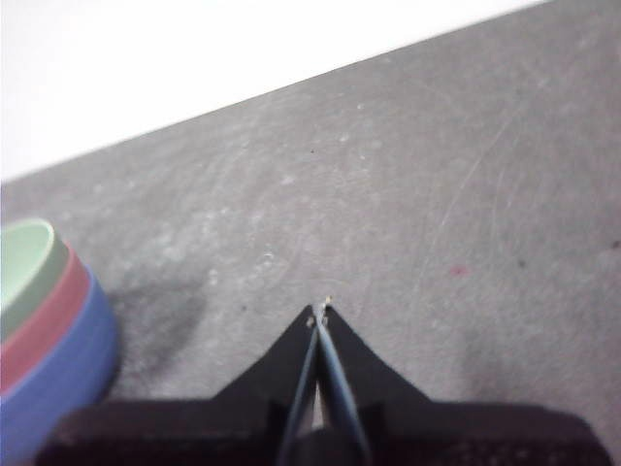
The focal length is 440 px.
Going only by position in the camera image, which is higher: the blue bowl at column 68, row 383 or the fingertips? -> The fingertips
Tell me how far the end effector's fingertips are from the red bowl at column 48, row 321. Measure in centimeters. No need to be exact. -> About 19 cm
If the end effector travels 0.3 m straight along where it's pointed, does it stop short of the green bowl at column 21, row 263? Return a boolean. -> False
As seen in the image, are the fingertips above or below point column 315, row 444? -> Above
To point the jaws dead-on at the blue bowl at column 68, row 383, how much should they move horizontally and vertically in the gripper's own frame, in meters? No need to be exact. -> 0.14 m to the left and 0.10 m down
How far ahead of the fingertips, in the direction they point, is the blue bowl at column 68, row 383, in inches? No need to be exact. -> About 4 in
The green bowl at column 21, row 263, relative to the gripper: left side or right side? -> Left
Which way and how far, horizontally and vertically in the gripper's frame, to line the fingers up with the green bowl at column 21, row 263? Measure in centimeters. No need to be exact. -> 21 cm to the left and 6 cm down
